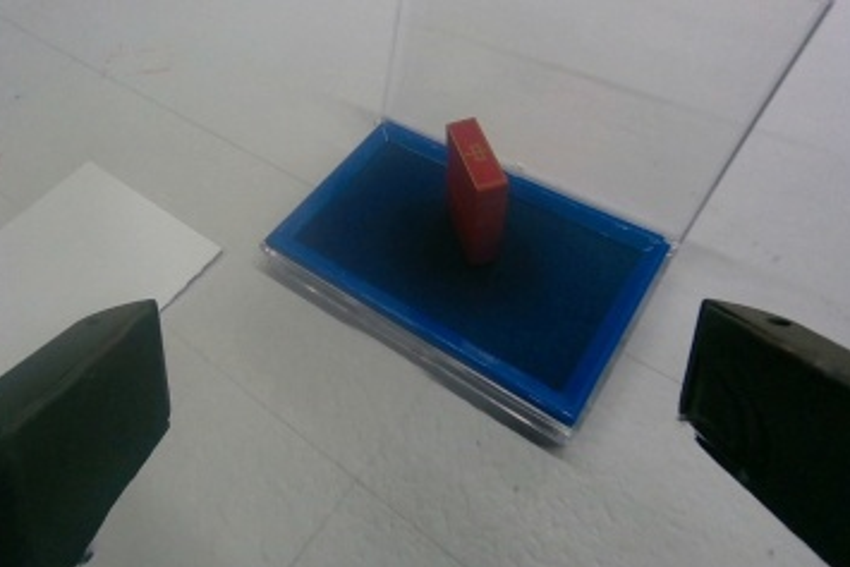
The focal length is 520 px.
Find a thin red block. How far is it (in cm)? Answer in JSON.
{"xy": [475, 178], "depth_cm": 16.1}
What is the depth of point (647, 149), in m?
0.23
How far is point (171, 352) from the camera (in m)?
0.21
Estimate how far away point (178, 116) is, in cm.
28.5
